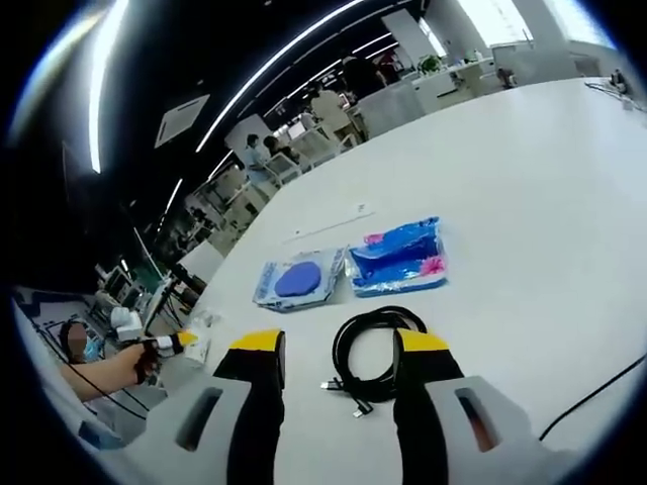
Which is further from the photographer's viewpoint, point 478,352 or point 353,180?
point 353,180

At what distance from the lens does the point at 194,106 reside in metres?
2.422

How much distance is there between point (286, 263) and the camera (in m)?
0.447

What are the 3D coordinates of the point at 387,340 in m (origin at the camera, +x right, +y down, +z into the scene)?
(0.060, 0.114, 0.211)

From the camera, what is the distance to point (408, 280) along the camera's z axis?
0.249 meters

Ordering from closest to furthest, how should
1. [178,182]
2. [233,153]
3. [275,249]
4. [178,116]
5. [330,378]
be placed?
1. [330,378]
2. [275,249]
3. [178,116]
4. [178,182]
5. [233,153]

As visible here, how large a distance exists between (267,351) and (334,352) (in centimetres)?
16.0

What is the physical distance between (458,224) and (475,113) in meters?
0.525

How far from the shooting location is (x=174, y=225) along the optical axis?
4323 mm

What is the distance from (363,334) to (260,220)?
85.7cm

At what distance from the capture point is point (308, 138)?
2.261m

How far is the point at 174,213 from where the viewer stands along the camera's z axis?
170.63 inches

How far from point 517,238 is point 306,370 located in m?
0.309

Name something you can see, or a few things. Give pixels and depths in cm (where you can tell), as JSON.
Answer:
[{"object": "coiled black cable", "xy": [372, 354]}, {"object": "blue disc", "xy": [300, 280], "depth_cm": 37.4}]

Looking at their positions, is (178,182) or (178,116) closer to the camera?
(178,116)

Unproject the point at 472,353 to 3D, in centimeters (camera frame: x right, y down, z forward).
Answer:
(12.7, 10.6, 14.2)

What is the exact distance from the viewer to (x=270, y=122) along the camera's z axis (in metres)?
3.309

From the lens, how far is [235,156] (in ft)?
16.849
